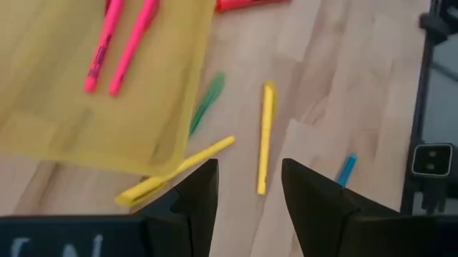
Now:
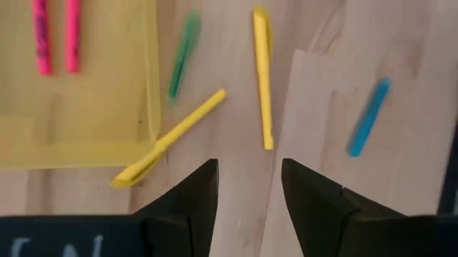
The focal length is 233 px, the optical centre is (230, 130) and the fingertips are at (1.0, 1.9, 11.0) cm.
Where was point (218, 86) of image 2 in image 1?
[229, 134]
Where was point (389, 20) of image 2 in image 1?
[357, 113]
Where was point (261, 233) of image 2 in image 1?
out of view
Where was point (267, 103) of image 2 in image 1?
[265, 153]
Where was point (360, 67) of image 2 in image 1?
[336, 141]
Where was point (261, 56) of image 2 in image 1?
[266, 117]
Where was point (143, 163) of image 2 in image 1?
[150, 186]
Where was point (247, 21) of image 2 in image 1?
[258, 91]
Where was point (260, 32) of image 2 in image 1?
[268, 100]
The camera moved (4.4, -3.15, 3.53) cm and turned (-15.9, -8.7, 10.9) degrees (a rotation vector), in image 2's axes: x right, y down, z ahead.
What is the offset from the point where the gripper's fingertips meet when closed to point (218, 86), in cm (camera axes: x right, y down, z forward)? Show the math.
Match in image 1: (229, 134)
Lens distortion: small
Corrected for the turn = (229, 134) rotated by (15.9, 8.7, -10.9) degrees = (260, 65)
Parallax in x = 260 - 218 = 42 px
Pixels from centre = 260 - 230 = 30 px
Depth = (focal length × move right - pixels from centre × move ahead) / parallax = (233 × 4.4 - 30 × 3.53) / 42 = (1025.2 - 105.9) / 42 = 919.3 / 42 = 21.9 cm
Right of the camera = (x - centre x) × depth / focal length = (218 - 230) × 21.9 / 233 = -1.1 cm
Down from the camera = (y - centre y) × depth / focal length = (86 - 130) × 21.9 / 233 = -4.1 cm
Offset = (right, down, depth) - fingertips = (-1.1, -4.1, 21.9) - (1.0, 1.9, 11.0) = (-2.1, -6.0, 10.9) cm
Between the fingers? no
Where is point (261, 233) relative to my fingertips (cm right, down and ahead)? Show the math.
Match in image 1: out of view, so can't triangulate
Depth ≈ 24.2 cm
Right of the camera = (x - centre x) × depth / focal length = (261 - 230) × 24.2 / 233 = 3.2 cm
Down from the camera = (y - centre y) × depth / focal length = (233 - 130) × 24.2 / 233 = 10.7 cm
Offset = (right, down, depth) - fingertips = (3.2, 10.7, 24.2) - (1.0, 1.9, 11.0) = (2.2, 8.8, 13.2) cm
Between the fingers? no
